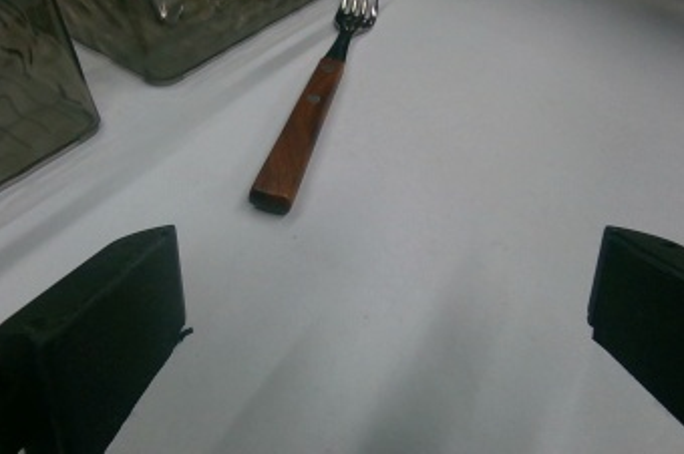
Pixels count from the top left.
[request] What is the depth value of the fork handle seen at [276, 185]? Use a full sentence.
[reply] The camera sees the fork handle seen at [276, 185] at a depth of 16.5cm.
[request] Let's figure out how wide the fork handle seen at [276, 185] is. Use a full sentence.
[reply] Measured across, the fork handle seen at [276, 185] comes to 1.5cm.
